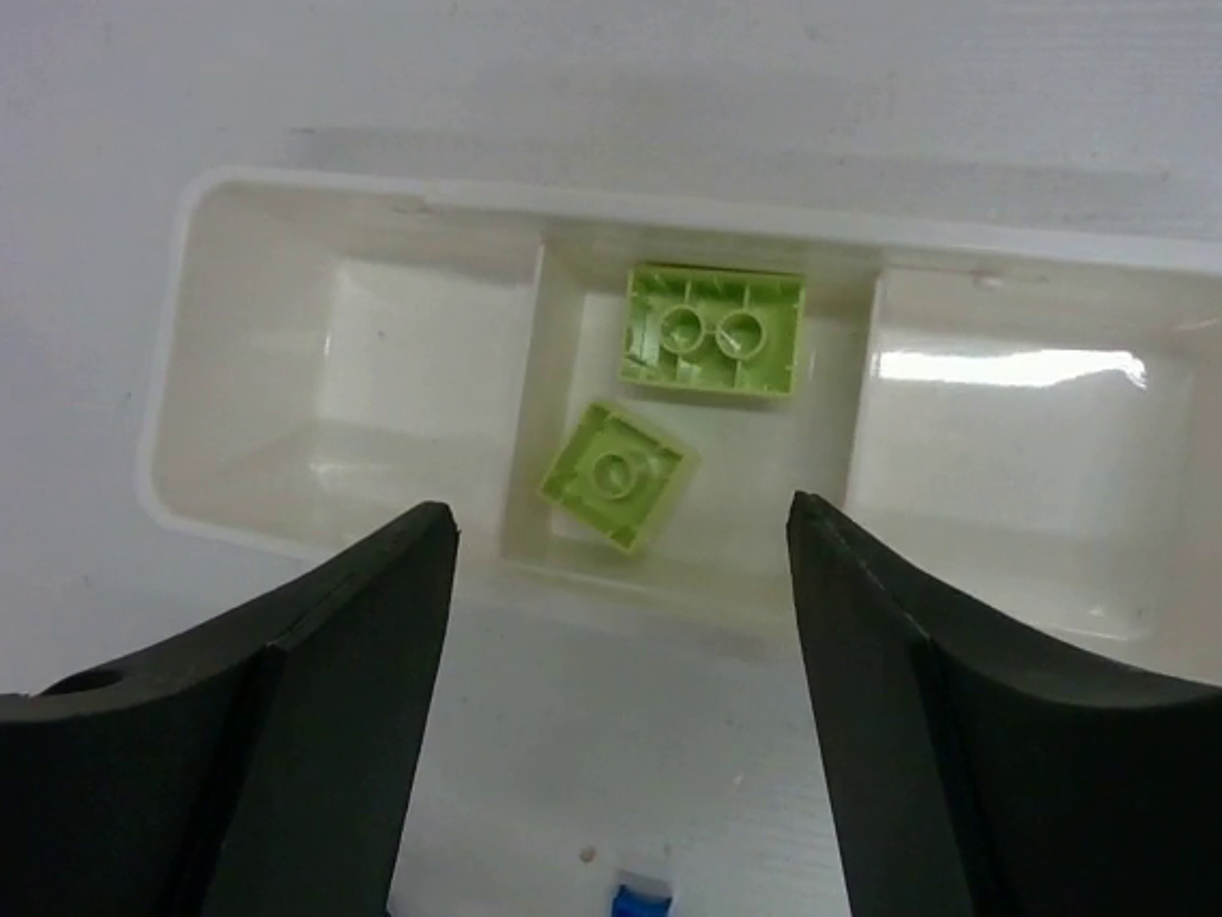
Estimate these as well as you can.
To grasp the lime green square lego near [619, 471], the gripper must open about 3.3 centimeters.
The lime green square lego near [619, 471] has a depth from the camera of 23.0 centimeters.
